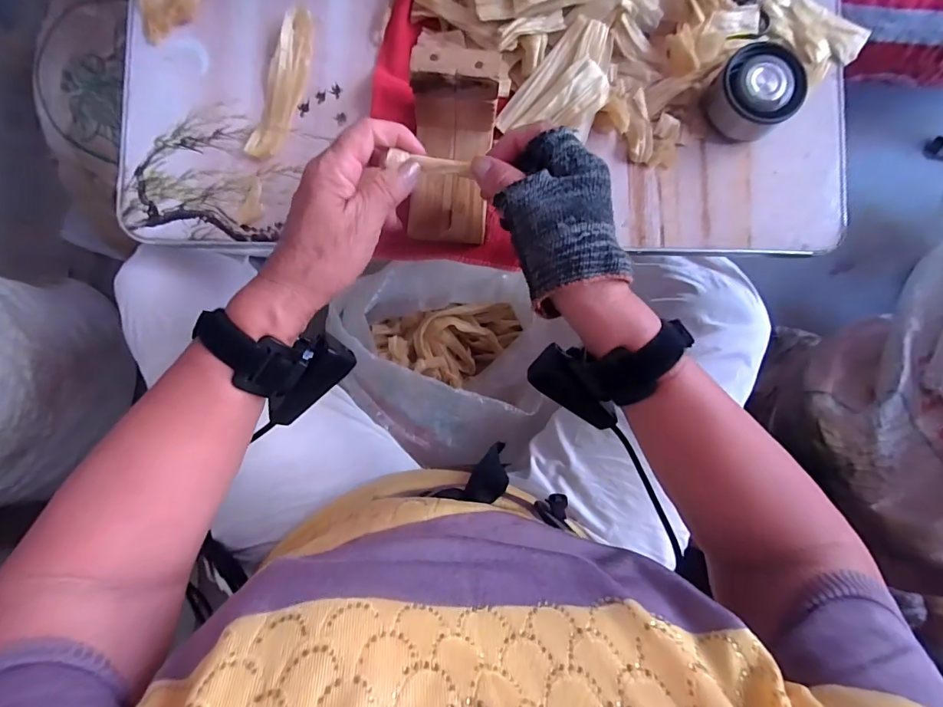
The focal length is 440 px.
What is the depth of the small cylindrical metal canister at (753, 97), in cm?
34.9
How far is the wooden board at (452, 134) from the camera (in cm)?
31.7
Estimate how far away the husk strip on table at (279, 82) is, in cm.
36.7
